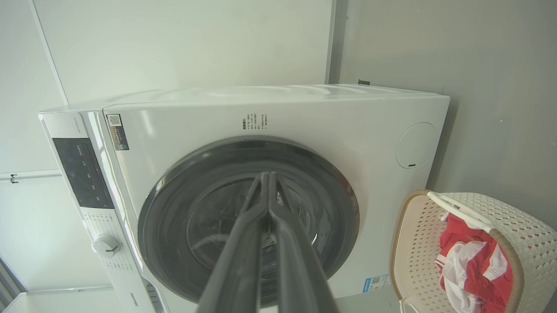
**From the camera, how far is the spot at (240, 164) in cm? Tell me briefly.**
Somewhere near 43 centimetres.

**Between the spot at (159, 181) and the spot at (370, 155), how far is it in cm? Answer in a sentence.**
I get 45 centimetres.

**Please compute the straight-line distance between the spot at (213, 128) and the spot at (424, 174). Give it in cm. Tell me briefly.**
roughly 50 centimetres

